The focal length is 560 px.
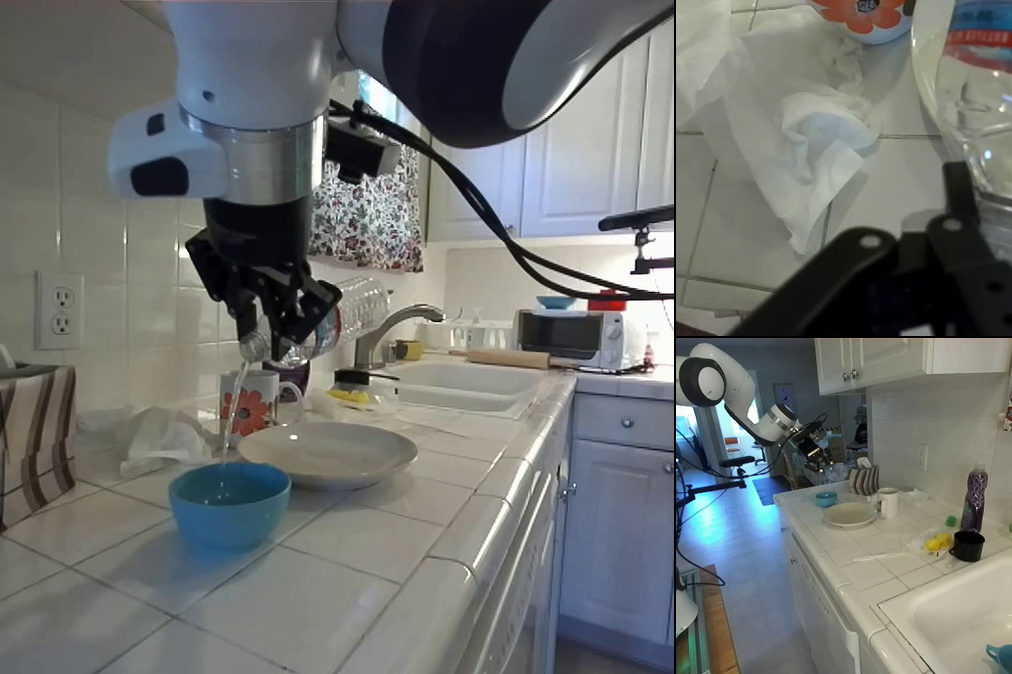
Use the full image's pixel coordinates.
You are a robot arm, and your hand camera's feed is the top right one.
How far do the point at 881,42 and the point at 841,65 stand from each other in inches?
1.30

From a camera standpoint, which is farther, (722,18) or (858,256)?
(722,18)

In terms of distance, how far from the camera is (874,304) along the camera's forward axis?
117 mm

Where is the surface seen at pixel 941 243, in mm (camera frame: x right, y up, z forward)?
(21, -16, 118)

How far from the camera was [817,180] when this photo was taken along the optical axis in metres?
0.38

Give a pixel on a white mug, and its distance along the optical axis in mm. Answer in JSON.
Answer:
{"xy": [855, 4], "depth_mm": 352}

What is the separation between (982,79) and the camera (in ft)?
0.46

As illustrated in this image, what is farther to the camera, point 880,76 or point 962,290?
point 880,76

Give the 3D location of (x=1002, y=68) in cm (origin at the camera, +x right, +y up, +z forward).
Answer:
(4.0, 2.5, 13.7)

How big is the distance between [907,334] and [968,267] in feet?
0.82

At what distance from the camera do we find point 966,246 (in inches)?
4.52

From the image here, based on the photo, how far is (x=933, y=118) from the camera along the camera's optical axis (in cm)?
32.9

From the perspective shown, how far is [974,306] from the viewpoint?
9.1cm

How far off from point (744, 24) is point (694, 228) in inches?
6.81

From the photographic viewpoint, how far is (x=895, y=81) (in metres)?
0.39

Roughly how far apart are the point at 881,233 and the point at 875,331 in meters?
0.02

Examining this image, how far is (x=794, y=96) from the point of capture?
38.7cm

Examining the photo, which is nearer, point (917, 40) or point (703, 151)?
point (917, 40)
